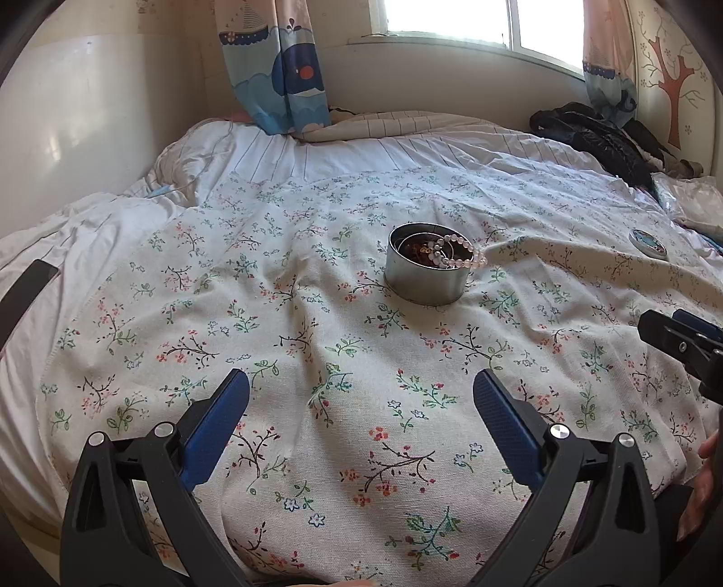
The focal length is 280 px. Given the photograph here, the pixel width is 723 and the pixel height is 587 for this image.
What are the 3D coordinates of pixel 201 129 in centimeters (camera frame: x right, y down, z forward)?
(-49.9, -52.1, 66.4)

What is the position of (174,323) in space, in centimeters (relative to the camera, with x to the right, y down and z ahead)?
(-19.3, 3.0, 24.3)

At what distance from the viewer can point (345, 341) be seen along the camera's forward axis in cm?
24.8

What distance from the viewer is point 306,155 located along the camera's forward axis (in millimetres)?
777

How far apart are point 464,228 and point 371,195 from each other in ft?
0.64

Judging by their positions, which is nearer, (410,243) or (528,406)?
(528,406)

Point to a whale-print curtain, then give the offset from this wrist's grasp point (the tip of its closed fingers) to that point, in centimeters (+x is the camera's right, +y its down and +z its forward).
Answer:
(275,67), offset (-28.7, -81.5, 56.1)

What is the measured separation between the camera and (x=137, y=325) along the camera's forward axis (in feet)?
0.73

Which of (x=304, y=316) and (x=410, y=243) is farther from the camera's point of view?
(x=410, y=243)

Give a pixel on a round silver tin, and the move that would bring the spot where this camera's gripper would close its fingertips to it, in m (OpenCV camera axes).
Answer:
(424, 280), offset (0.067, -0.049, 0.147)

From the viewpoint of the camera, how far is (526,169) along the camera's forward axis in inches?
23.57

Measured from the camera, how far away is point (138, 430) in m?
0.14

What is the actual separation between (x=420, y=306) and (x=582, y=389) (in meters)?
0.19

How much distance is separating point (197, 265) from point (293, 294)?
6.67 inches

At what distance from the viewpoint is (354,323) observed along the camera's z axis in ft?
0.89

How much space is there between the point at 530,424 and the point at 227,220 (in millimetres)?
558

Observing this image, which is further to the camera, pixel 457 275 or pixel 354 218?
pixel 354 218

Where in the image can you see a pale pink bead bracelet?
[461, 253]

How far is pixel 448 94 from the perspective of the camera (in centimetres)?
90.4

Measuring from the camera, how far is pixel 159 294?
0.928 feet
